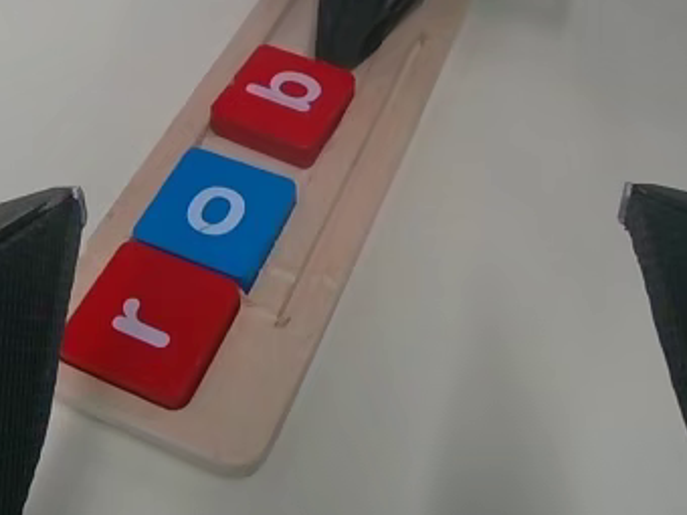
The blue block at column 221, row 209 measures 3.1 cm across.
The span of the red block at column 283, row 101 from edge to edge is 3.2 cm.
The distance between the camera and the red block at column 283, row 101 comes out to 21.2 cm.
